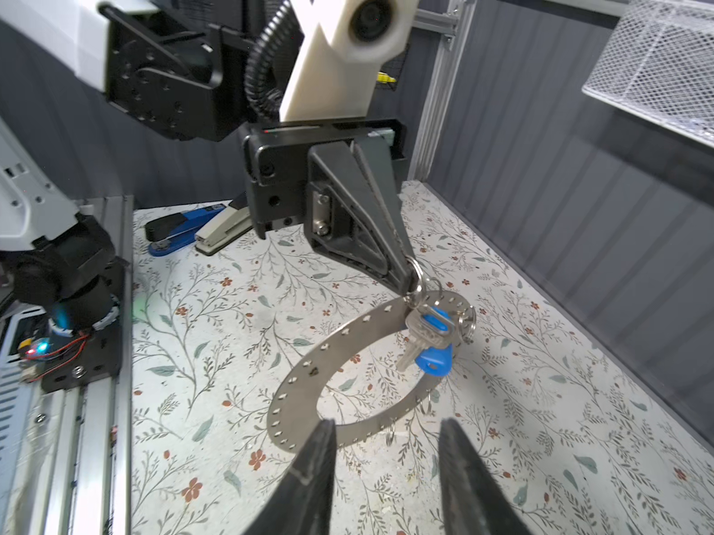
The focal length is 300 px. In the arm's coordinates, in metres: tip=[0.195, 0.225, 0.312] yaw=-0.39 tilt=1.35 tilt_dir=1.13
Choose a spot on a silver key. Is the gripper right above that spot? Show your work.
Silver key: at (414, 336)
Spot straight below the gripper: below the picture
Offset right in the picture ~ 0.019 m
Offset up in the picture ~ 0.056 m
Picture right, in the arm's axes = (cos(yaw), sin(yaw)) = (cos(-0.39), sin(-0.39)) = (0.925, -0.380)
Picture up, in the arm's axes = (-sin(yaw), cos(yaw)) = (0.380, 0.925)
Move = offset right * picture right + offset up * picture up = 0.019 * (0.925, -0.380) + 0.056 * (0.380, 0.925) = (0.039, 0.045) m
Goal = tip + move = (0.195, 0.225) + (0.039, 0.045) = (0.234, 0.270) m
Distance to move = sqrt(0.039**2 + 0.045**2) = 0.060 m
Lined up (within 0.02 m)? 0.060 >= 0.02, so no
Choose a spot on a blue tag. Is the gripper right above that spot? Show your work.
Blue tag: at (435, 362)
Spot straight below the gripper: below the picture
Offset right in the picture ~ 0.032 m
Offset up in the picture ~ 0.047 m
Picture right, in the arm's axes = (cos(yaw), sin(yaw)) = (cos(-0.39), sin(-0.39)) = (0.925, -0.380)
Picture up, in the arm's axes = (-sin(yaw), cos(yaw)) = (0.380, 0.925)
Move = offset right * picture right + offset up * picture up = 0.032 * (0.925, -0.380) + 0.047 * (0.380, 0.925) = (0.047, 0.031) m
Goal = tip + move = (0.195, 0.225) + (0.047, 0.031) = (0.242, 0.256) m
Distance to move = sqrt(0.047**2 + 0.031**2) = 0.056 m
Lined up (within 0.02 m)? 0.056 >= 0.02, so no
